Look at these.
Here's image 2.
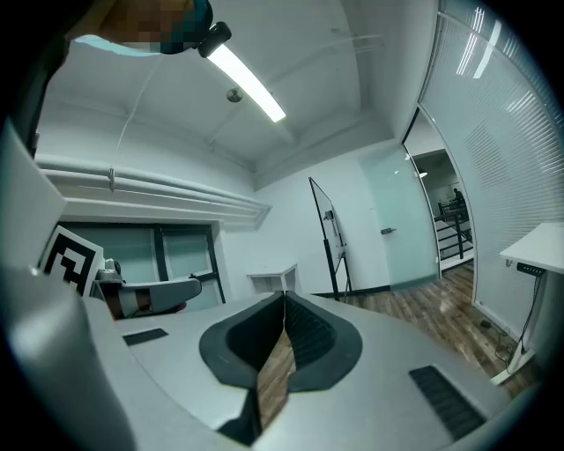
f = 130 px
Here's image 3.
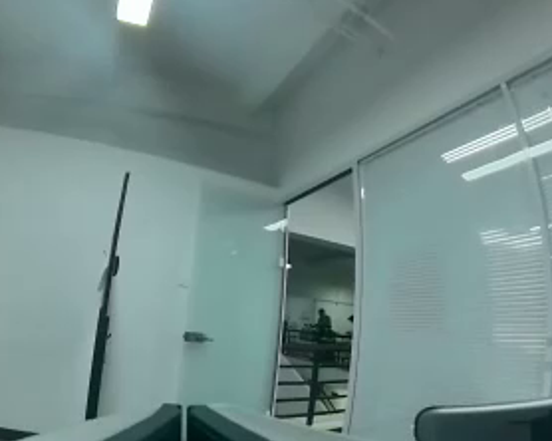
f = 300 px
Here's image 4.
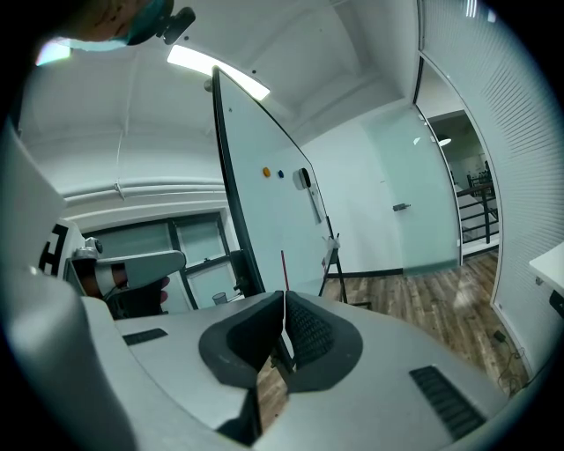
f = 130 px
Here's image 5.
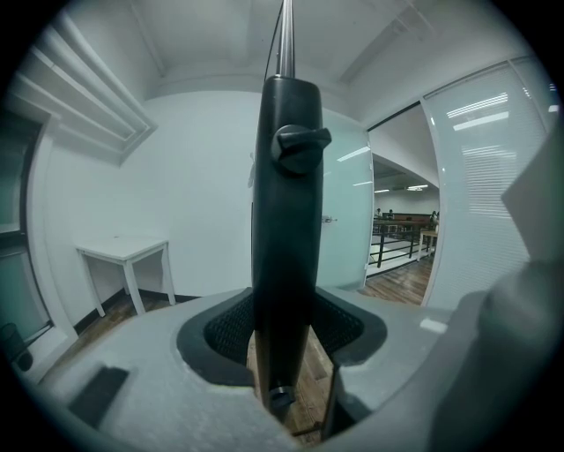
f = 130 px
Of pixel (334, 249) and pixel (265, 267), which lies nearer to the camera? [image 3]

pixel (265, 267)

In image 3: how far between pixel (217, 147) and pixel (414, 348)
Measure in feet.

7.9

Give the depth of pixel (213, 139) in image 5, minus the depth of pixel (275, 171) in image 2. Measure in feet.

-5.9

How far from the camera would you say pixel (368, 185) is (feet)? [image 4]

5.6

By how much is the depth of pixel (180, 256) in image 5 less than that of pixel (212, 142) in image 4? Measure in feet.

3.3

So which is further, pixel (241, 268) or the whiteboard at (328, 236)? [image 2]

pixel (241, 268)

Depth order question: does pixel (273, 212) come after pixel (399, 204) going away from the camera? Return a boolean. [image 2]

True

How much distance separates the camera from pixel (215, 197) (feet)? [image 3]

8.8

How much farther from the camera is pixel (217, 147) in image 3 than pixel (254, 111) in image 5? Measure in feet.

5.8

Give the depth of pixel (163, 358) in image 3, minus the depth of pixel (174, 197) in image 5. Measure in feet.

3.0

